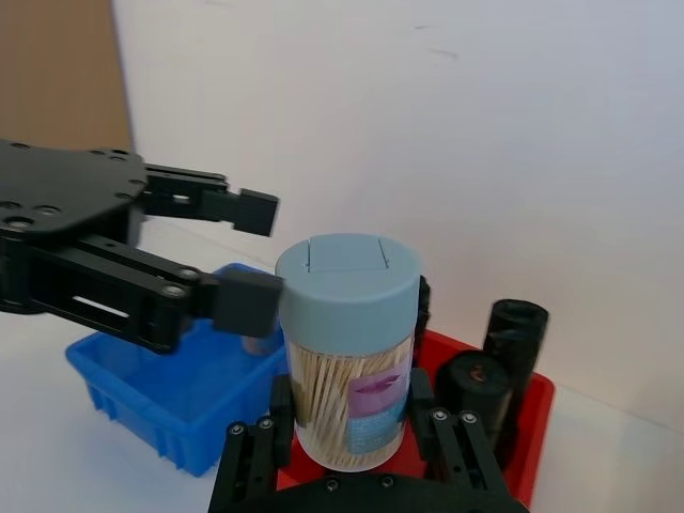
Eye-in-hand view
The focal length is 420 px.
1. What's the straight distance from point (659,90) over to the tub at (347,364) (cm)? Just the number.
40.8
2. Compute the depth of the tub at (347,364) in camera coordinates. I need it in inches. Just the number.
5.0
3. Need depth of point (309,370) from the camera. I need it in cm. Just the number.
13.5
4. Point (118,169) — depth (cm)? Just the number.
15.6
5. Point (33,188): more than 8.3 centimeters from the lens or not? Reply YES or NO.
YES
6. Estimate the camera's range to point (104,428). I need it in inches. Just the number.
16.1
